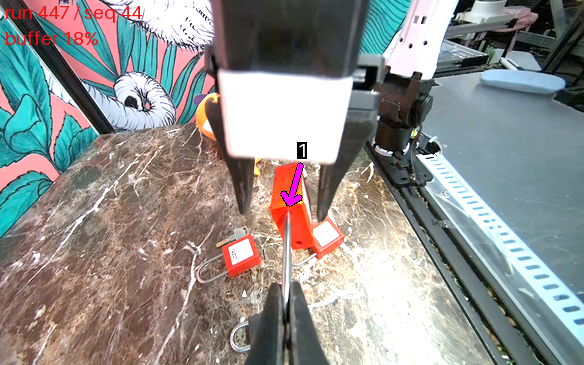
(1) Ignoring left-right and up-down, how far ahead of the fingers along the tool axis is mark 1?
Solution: 1.5 inches forward.
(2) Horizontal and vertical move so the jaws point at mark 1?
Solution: Move 0.1 inches to the right and 0.8 inches up.
